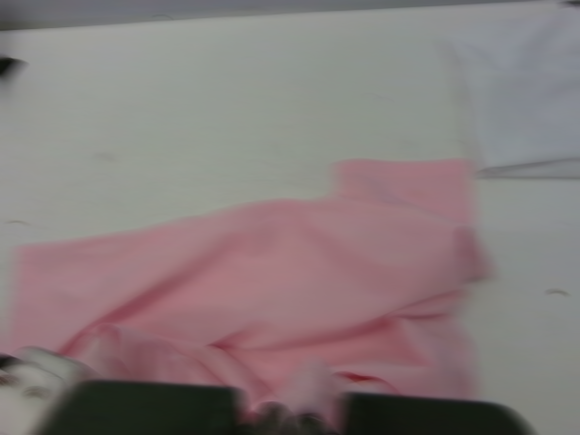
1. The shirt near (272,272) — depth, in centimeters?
32.8
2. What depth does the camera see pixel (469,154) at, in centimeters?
35.5
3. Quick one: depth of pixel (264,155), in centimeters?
37.6
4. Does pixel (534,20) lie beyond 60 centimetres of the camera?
No.
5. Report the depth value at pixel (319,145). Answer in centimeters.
37.3
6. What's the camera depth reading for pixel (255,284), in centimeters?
32.6
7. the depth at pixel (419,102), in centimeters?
37.5
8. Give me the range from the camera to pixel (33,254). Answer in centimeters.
36.7
